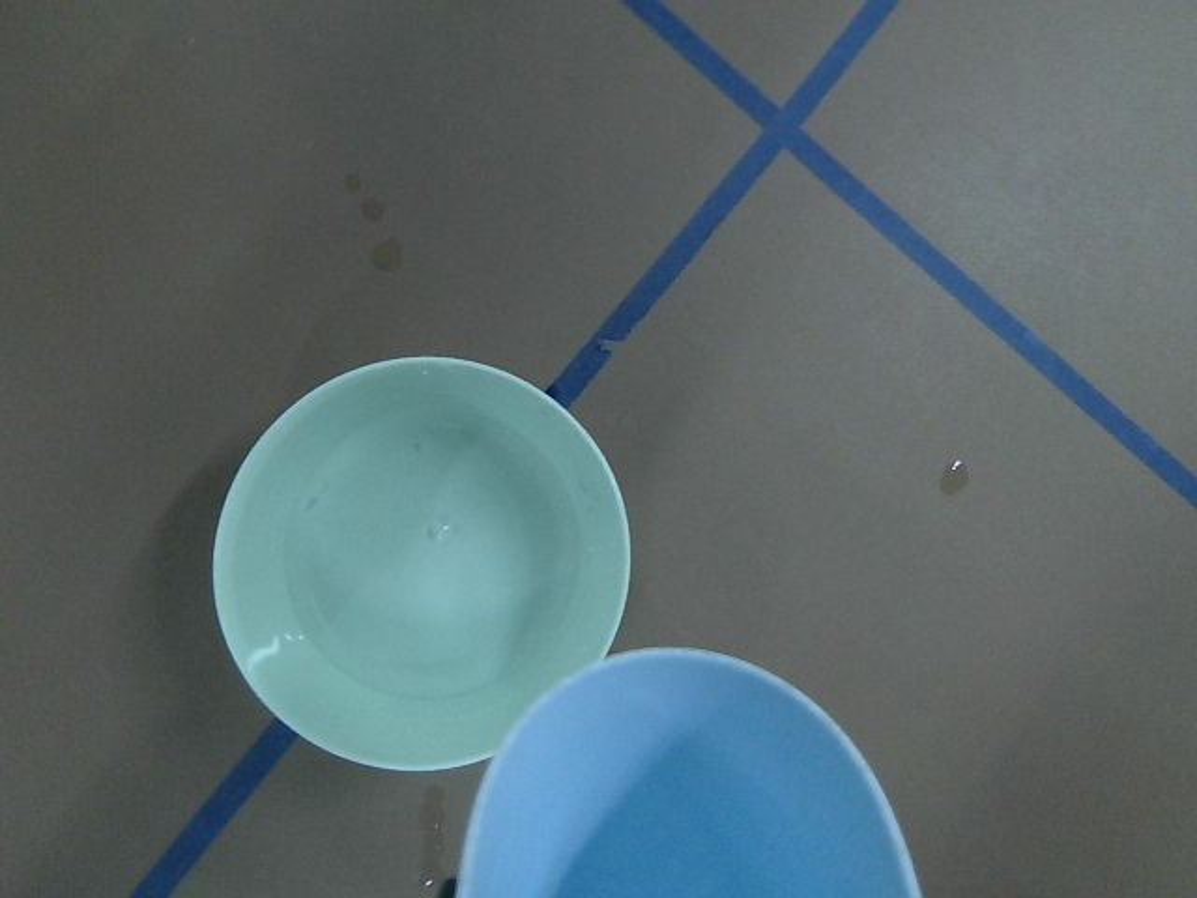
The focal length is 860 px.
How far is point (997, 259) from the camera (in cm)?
33.0
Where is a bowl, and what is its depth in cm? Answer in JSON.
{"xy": [421, 552], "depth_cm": 29.2}
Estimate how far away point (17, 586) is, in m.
0.28
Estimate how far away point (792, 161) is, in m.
0.32
